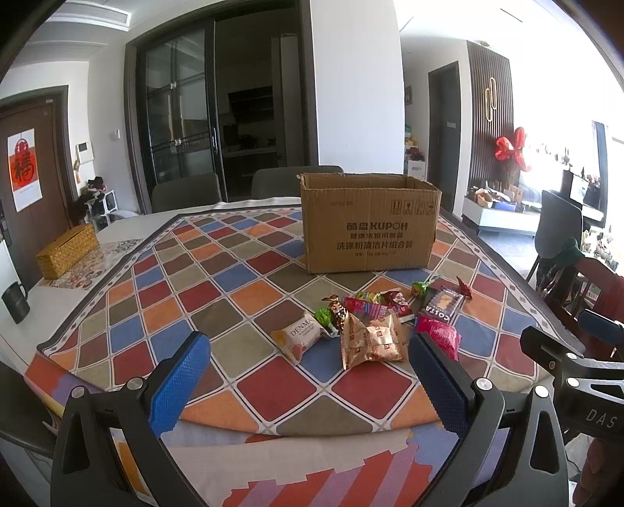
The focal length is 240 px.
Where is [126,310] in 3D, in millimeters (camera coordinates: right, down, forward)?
(-338, 83, 345)

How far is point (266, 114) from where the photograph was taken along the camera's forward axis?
300.4 cm

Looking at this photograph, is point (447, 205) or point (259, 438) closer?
point (259, 438)

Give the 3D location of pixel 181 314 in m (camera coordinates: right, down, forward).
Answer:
(-0.204, 0.078, 0.341)

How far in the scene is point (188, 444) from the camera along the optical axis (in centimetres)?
16.6

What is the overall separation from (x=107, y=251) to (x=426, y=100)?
4.027 meters

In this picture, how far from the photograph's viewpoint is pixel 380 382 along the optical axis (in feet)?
0.760

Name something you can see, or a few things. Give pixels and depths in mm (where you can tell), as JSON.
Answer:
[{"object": "gold bag", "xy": [371, 340], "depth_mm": 243}, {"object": "woven gold box", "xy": [66, 251]}, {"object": "open cardboard box", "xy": [369, 224], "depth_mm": 364}, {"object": "dark mug", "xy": [15, 302]}, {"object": "white DENMA pack", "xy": [300, 337], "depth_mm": 268}, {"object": "dark COSTA biscuit pack", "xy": [442, 304], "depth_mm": 302}]

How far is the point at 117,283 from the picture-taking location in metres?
0.422

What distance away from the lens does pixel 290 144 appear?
161.7 cm

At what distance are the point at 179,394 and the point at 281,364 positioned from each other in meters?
0.204

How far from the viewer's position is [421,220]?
1.177ft

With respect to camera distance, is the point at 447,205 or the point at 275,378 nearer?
the point at 275,378

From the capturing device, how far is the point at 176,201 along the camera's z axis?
0.960 meters

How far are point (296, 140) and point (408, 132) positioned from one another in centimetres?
304.0

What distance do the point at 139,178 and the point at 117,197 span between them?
0.330m

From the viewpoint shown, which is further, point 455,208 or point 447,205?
point 447,205

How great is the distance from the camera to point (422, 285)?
33.8cm
